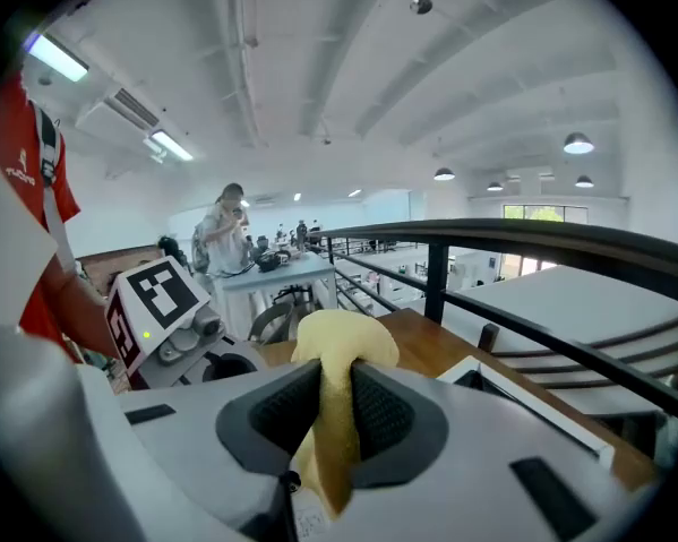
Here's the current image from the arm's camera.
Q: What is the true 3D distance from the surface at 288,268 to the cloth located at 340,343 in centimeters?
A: About 127.1 cm, straight-line.
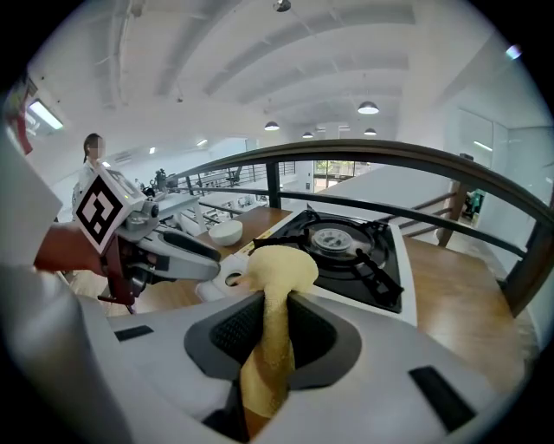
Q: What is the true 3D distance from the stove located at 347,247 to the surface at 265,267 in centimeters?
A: About 14.8 cm, straight-line.
